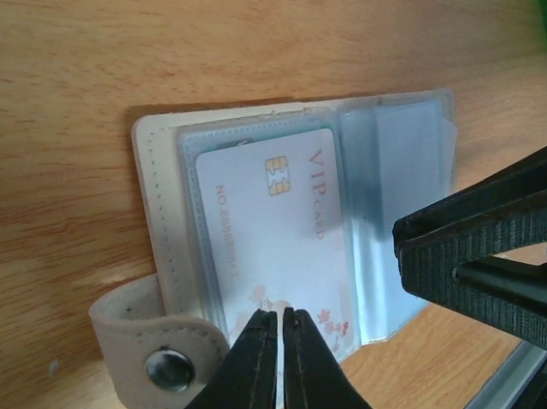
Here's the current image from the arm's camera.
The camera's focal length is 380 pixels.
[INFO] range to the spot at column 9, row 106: 3.1 inches.
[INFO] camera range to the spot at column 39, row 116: 3.3 inches.
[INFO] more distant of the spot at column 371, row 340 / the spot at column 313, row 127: The spot at column 371, row 340.
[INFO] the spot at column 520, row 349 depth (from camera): 12.2 inches.
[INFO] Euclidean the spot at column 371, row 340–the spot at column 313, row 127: 3.7 inches.
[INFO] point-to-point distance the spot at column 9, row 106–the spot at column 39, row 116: 0.2 inches.
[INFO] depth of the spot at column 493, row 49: 8.7 inches.
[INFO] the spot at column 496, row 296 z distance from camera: 4.1 inches.
